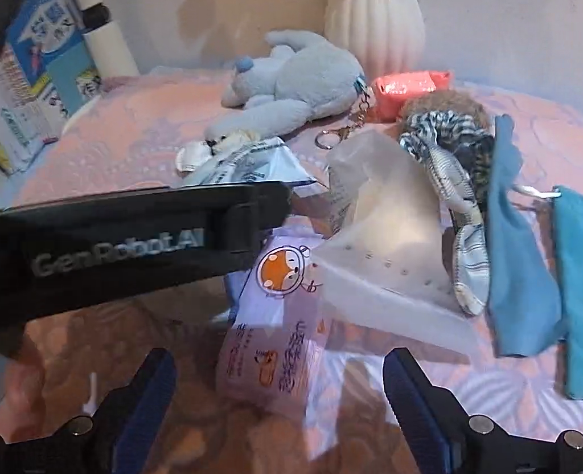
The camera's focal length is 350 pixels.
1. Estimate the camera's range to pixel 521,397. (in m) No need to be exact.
Depth: 0.12m.
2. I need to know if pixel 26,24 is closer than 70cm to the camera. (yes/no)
Yes
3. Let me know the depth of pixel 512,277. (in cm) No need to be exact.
It's about 15cm away.
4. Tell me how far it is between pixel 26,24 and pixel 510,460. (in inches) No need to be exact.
About 21in apart.
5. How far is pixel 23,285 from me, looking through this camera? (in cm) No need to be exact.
It's about 5cm away.
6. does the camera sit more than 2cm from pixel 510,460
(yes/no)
Yes
